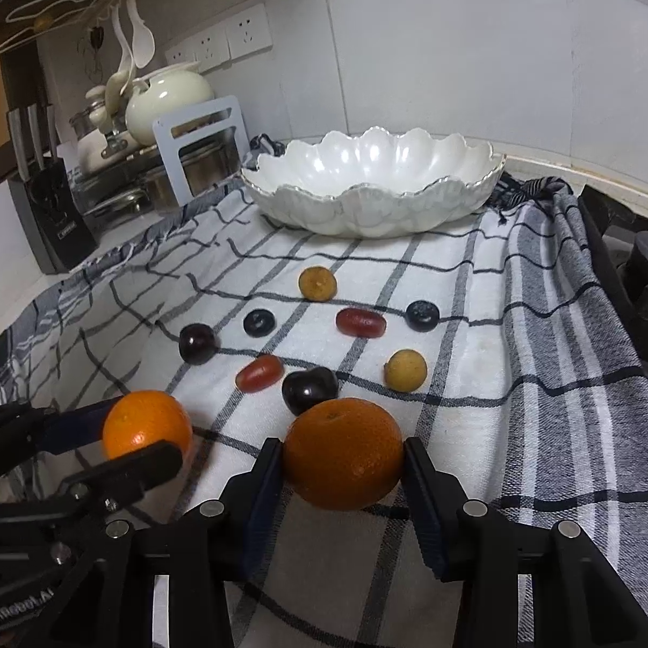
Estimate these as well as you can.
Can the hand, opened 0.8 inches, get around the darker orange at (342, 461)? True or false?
False
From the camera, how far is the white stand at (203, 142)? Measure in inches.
16.4 inches
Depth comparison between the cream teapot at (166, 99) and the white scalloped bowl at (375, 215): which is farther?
The cream teapot
